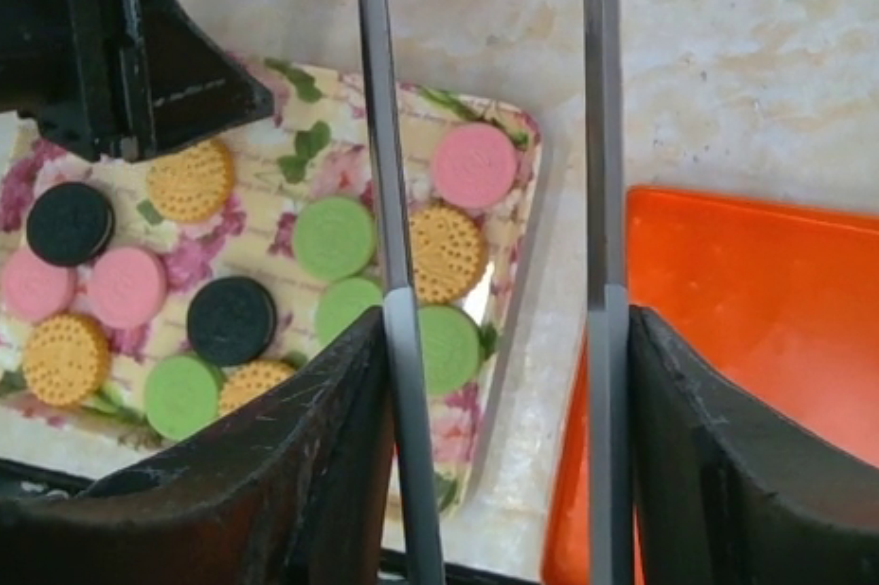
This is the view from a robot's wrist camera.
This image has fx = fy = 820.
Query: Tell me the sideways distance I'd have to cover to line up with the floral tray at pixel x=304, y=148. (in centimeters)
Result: 12.0 centimeters to the left.
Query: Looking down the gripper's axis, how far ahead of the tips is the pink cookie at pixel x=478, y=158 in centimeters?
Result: 20.9 centimeters.
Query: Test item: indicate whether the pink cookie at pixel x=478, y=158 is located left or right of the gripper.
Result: Left.
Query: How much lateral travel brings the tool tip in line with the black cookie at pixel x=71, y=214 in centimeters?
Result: 25.0 centimeters to the left.
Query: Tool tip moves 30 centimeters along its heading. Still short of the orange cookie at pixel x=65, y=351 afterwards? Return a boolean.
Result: False
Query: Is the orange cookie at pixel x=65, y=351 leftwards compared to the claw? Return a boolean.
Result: True
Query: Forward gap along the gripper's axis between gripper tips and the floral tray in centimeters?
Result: 22.8 centimeters.
